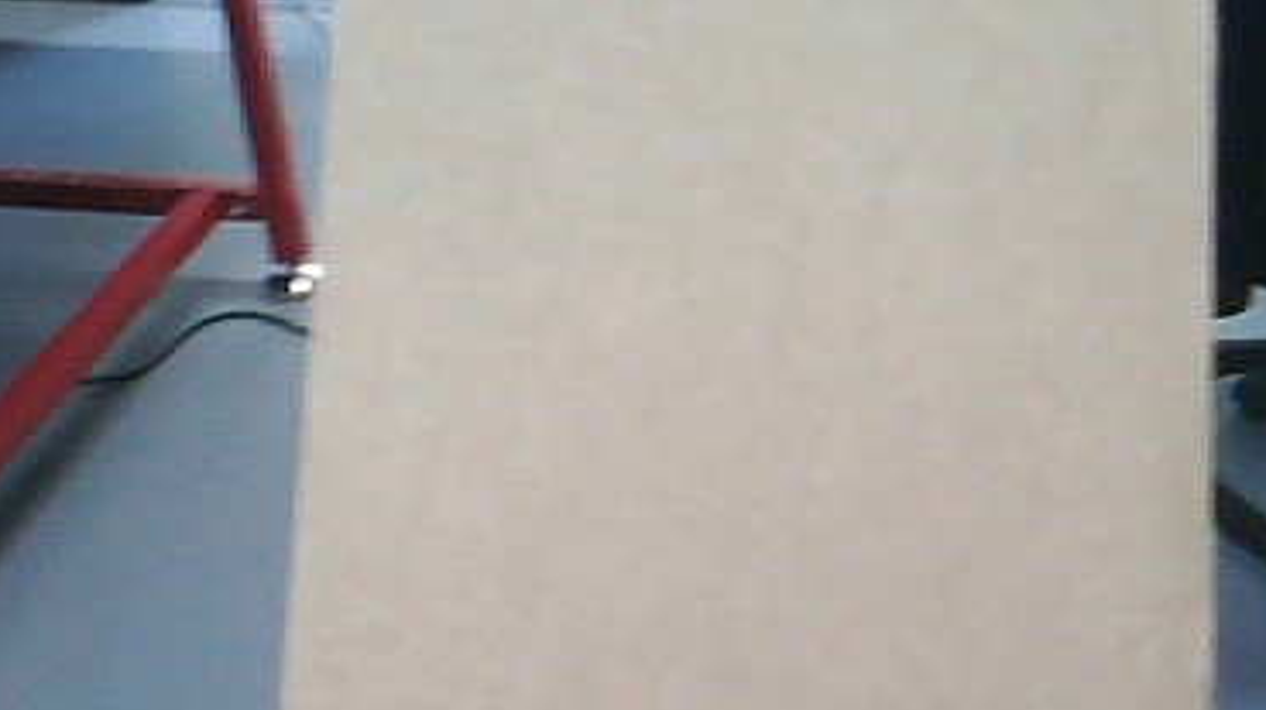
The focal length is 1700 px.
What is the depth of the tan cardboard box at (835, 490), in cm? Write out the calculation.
Actual size ≈ 4.2 cm
Edge pixels: (307, 490), (1205, 490)
Apparent size = 1205 - 307 = 898 px
Depth = focal length × actual size / apparent size = 1700 × 4.2 / 898 = 8.0 cm
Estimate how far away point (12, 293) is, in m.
2.209
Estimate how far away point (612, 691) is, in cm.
7.9
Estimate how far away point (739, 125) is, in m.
0.082
